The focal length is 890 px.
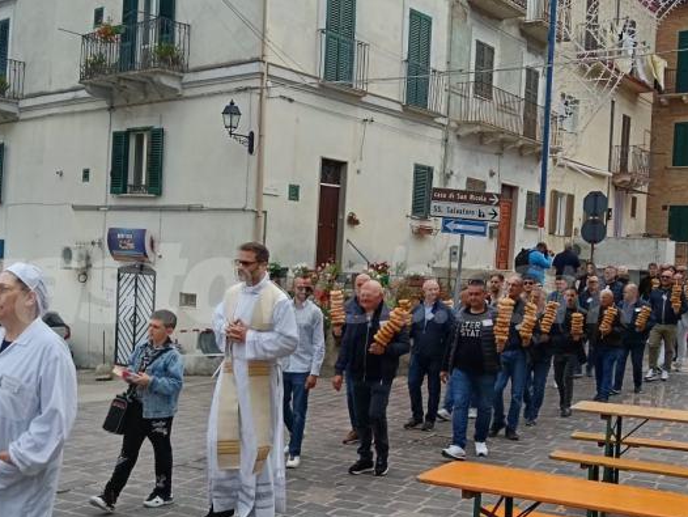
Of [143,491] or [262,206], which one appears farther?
[262,206]

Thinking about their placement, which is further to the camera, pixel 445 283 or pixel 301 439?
pixel 445 283

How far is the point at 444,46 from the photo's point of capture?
2100cm

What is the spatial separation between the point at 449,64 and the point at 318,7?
4.76 meters

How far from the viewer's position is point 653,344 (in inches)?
575

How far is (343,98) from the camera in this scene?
18357mm

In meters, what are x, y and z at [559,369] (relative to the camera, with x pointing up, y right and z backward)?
(-1.45, 2.80, -11.76)

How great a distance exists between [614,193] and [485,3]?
1276 cm

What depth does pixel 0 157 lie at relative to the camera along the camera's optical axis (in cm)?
2257

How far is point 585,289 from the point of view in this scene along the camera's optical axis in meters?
13.2

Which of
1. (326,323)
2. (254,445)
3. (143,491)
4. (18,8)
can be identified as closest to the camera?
(254,445)

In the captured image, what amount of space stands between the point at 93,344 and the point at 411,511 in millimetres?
14527

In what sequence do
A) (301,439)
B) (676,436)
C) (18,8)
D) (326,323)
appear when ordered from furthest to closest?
(18,8), (326,323), (676,436), (301,439)

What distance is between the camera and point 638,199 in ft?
117

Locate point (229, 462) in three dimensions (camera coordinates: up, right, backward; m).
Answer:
(-1.43, -0.80, -6.16)

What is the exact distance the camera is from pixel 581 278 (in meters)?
15.1

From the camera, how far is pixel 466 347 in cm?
903

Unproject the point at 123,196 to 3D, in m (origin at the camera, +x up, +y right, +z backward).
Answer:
(1.34, -4.81, -19.20)

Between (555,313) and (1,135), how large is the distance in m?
16.6

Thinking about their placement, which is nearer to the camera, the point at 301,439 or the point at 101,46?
the point at 301,439

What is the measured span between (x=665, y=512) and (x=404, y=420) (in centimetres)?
675

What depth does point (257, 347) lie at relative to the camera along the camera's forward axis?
6.18 meters

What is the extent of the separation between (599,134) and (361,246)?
1443 centimetres
